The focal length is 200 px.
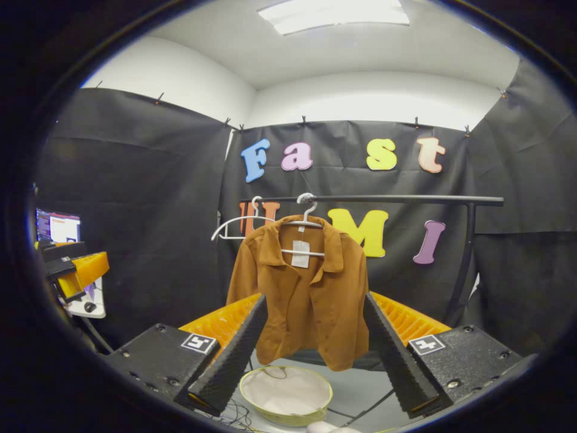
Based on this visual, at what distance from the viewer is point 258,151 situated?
133.6 centimetres

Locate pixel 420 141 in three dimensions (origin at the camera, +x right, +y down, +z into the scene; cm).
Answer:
(82.1, -56.7, 93.2)

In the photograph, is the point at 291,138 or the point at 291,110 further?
the point at 291,110

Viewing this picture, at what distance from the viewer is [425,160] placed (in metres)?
0.911

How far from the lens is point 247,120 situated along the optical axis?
2052mm

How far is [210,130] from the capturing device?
4.112 feet

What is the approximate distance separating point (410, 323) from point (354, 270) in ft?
1.467

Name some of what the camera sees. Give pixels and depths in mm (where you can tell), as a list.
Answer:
- black rail [387,198]: 364 mm
- white hanger [310,210]
- round laundry hamper [286,394]
- brown shirt [306,294]: 543 mm

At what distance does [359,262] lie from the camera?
510 mm

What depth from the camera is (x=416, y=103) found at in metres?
1.196

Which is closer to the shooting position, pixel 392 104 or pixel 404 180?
pixel 404 180

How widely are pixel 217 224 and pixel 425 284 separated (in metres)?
1.426

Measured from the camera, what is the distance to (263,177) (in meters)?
1.278

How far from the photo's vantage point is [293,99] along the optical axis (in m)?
1.823

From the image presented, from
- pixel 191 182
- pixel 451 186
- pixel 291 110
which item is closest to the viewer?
pixel 451 186

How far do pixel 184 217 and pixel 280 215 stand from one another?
0.645 meters

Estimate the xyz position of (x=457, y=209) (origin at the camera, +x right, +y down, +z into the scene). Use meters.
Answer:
(0.966, -0.055, 0.793)

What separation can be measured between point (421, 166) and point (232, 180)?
1.272 metres
